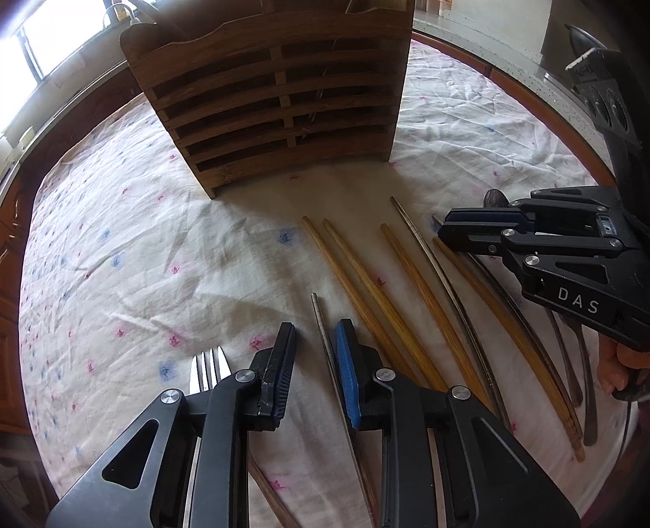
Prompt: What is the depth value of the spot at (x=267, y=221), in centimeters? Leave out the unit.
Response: 15.5

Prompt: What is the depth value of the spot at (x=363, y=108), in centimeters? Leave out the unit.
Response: 13.3

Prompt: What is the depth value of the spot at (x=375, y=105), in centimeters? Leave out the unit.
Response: 13.0

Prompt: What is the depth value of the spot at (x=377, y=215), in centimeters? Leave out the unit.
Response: 15.2

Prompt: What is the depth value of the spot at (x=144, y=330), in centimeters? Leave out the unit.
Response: 13.0

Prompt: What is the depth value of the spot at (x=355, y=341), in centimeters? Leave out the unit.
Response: 9.8

